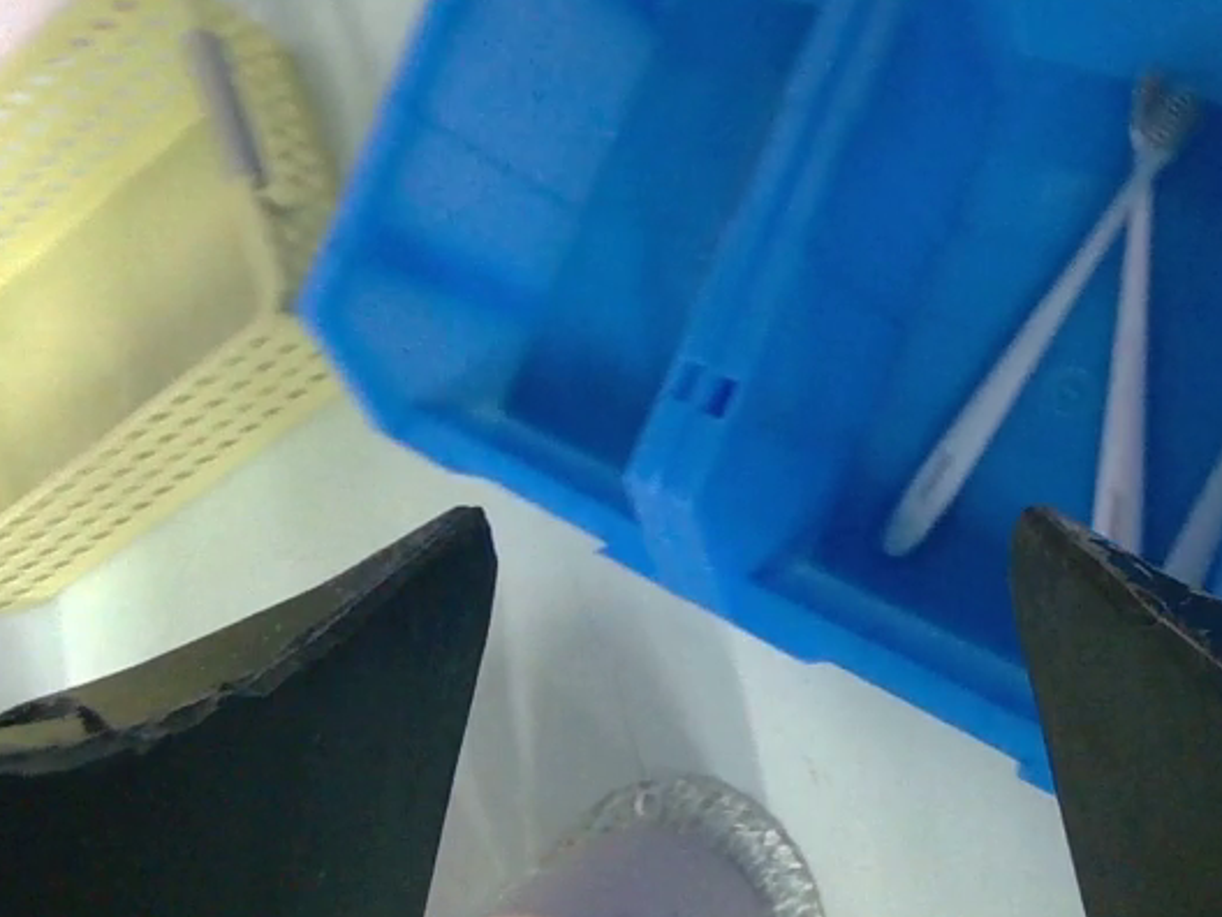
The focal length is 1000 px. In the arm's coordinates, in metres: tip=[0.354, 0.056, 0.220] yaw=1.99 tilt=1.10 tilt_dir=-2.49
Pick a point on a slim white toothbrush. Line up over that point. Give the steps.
Slim white toothbrush: at (1162, 121)
Going straight down, the gripper lands at: (1001, 555)
Gap right in the picture ≈ 0.059 m
Gap up in the picture ≈ 0.140 m
Picture right, in the arm's axes = (cos(yaw), sin(yaw)) = (cos(1.99), sin(1.99)) = (-0.407, 0.913)
Picture up, in the arm's axes = (-sin(yaw), cos(yaw)) = (-0.913, -0.407)
Move = gap right · picture right + gap up · picture up = 0.059 · (-0.407, 0.913) + 0.140 · (-0.913, -0.407) = (-0.152, -0.003) m
Goal = tip + move = (0.354, 0.056) + (-0.152, -0.003) = (0.202, 0.053) m
Length of the move = √((-0.152)² + (-0.003)²) = 0.152 m
Lined up already (within 0.02 m)? 0.152 ≥ 0.02, so no
